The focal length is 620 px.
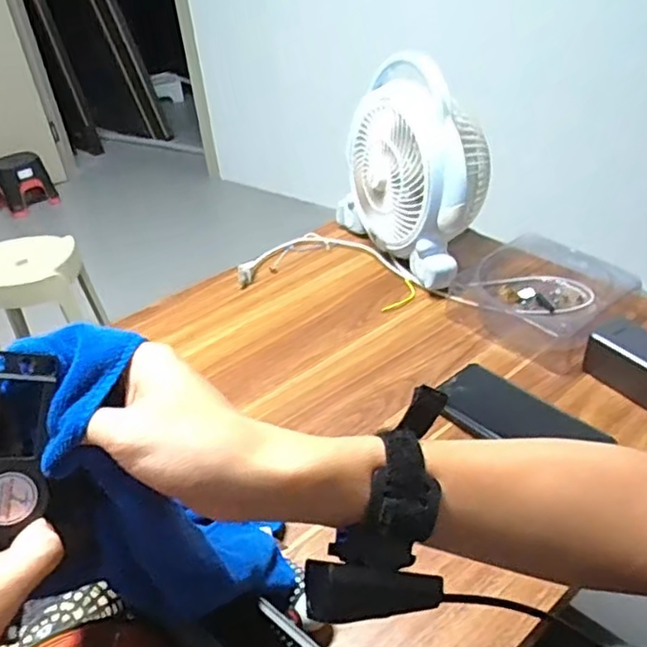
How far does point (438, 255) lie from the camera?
2.634ft

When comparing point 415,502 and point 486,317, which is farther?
point 486,317

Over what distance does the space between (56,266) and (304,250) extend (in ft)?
2.883

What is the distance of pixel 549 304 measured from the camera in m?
0.765

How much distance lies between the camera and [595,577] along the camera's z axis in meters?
0.332

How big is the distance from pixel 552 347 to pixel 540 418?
0.101 meters

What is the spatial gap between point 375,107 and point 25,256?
116.5 cm

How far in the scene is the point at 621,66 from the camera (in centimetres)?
93.3

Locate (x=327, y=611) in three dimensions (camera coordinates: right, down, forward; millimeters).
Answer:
(2, 143, 308)

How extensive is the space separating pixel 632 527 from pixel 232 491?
20.6 cm

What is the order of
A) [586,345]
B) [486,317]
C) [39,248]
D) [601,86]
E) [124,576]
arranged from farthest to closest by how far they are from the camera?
[39,248] > [601,86] > [486,317] > [586,345] > [124,576]

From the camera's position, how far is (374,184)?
2.745 feet

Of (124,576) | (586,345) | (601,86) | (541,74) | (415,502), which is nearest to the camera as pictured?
(415,502)

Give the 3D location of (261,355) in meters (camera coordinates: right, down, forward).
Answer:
(-0.074, 0.038, 0.736)

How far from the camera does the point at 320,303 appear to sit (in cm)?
80.3

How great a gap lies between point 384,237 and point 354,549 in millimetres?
603

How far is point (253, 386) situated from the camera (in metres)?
0.694

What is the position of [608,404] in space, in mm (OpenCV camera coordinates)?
(288, 82, 624)

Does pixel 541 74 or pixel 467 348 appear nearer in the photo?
pixel 467 348

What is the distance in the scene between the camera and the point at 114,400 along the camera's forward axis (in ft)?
1.026

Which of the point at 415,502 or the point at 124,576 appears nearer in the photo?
the point at 415,502

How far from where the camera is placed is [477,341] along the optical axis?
729 millimetres

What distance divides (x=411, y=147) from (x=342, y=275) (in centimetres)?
19.3
